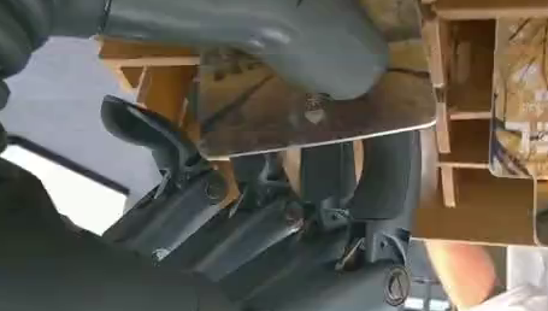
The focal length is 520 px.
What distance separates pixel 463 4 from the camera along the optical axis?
12.4 centimetres

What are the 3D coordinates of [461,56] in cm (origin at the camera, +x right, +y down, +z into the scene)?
(5.5, -2.9, 14.8)

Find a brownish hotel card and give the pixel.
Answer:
(323, 111)

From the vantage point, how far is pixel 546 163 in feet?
0.429

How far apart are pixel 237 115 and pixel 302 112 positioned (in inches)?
0.68

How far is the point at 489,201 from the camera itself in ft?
0.577

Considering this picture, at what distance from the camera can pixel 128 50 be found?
0.177m

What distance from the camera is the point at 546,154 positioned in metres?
0.131

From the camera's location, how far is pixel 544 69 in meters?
0.132

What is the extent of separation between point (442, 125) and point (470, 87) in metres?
0.014

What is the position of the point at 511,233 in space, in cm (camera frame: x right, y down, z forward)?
(8.2, 2.7, 16.9)

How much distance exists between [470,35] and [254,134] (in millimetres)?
71

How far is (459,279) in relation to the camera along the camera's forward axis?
0.703m

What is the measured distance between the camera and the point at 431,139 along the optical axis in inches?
6.35
